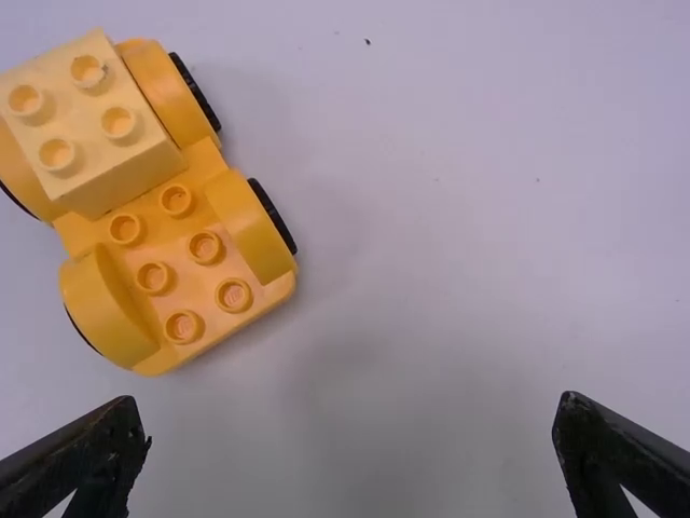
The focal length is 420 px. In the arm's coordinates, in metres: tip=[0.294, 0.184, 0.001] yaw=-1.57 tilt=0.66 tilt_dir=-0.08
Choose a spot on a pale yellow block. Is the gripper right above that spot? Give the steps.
Pale yellow block: at (92, 123)
Where the gripper would land: (342, 399)
Offset right in the picture ≈ -0.065 m
Offset up in the picture ≈ 0.071 m
Picture right, in the arm's axes = (cos(yaw), sin(yaw)) = (cos(-1.57), sin(-1.57)) = (0.001, -1.000)
Picture up, in the arm's axes = (-sin(yaw), cos(yaw)) = (1.000, 0.001)
Move = offset right × picture right + offset up × picture up = -0.065 × (0.001, -1.000) + 0.071 × (1.000, 0.001) = (0.071, 0.065) m
New position = tip + move = (0.294, 0.184) + (0.071, 0.065) = (0.365, 0.249) m
Length of the move = √(0.071² + 0.065²) = 0.096 m
Lined up (within 0.02 m)? 0.096 ≥ 0.02, so no
